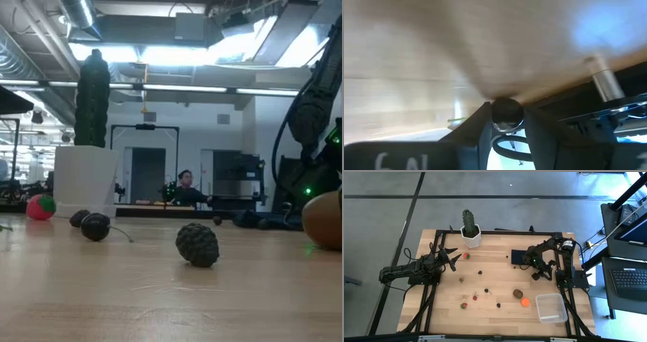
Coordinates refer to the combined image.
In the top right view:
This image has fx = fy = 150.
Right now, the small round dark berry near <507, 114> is 0.5cm from the gripper tips.
